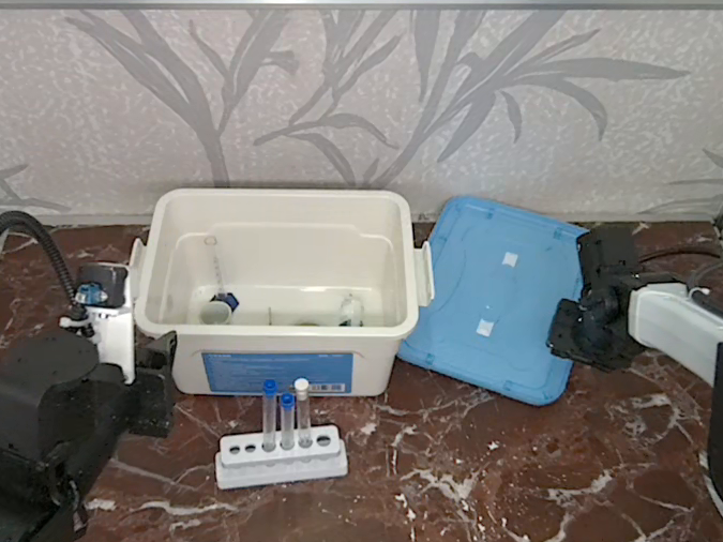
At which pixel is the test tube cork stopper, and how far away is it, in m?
(301, 384), 0.863 m
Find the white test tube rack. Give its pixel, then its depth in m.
(243, 462), 0.943 m
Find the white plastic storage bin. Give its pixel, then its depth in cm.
(245, 285), 114.8 cm
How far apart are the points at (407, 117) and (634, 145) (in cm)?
35.2
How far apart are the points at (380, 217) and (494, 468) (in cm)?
35.2
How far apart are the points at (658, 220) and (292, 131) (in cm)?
60.6
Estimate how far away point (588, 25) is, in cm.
104.3
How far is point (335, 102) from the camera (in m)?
1.134
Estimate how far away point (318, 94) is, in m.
1.124
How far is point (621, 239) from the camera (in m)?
0.883
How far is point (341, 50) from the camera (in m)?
1.065
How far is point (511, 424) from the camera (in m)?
1.017
